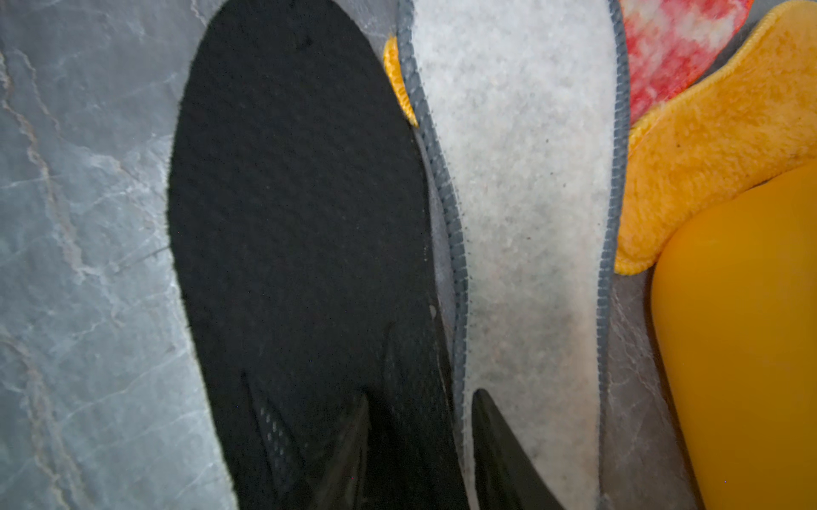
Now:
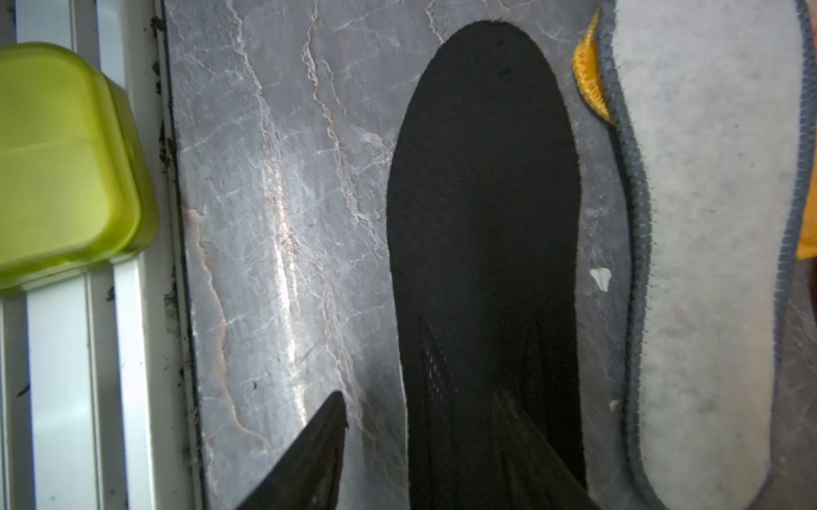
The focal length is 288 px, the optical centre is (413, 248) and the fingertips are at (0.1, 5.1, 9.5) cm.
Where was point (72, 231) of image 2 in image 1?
out of view
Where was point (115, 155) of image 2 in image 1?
out of view
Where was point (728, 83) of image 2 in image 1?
[538, 92]
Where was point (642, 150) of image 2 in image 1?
[450, 170]
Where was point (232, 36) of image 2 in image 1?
out of view
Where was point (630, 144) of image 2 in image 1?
[438, 163]
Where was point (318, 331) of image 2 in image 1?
[21, 440]
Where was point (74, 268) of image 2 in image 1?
out of view
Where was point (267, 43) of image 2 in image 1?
out of view
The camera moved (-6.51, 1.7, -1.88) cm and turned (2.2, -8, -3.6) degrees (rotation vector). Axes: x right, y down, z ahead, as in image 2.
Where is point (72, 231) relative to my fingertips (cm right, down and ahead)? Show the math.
In image 1: out of view, so can't triangulate
Depth ≈ 9.0 cm
Right of the camera = (x - centre x) · depth / focal length = (72 - 413) · 9.0 / 288 = -10.7 cm
Down from the camera = (y - centre y) · depth / focal length = (231 - 248) · 9.0 / 288 = -0.5 cm
From the fingertips = (right, down, depth) - fingertips = (-10.7, -0.5, 9.0) - (0.1, 5.1, 9.5) = (-10.8, -5.6, -0.5) cm
Would the fingertips close on that exact spot? no
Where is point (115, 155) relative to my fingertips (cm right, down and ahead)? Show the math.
In image 1: out of view, so can't triangulate
Depth ≈ 9.7 cm
Right of the camera ≈ -10.1 cm
Down from the camera ≈ -2.9 cm
From the fingertips = (right, down, depth) - fingertips = (-10.1, -2.9, 9.7) - (0.1, 5.1, 9.5) = (-10.2, -8.0, 0.2) cm
Would the fingertips close on that exact spot? no
